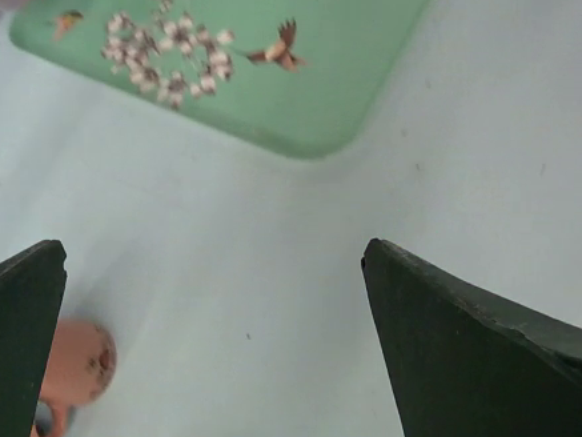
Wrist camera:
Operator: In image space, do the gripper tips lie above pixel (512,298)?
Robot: yes
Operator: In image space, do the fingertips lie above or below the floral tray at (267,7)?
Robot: below
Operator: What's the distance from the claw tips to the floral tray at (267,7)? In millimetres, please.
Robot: 430 mm
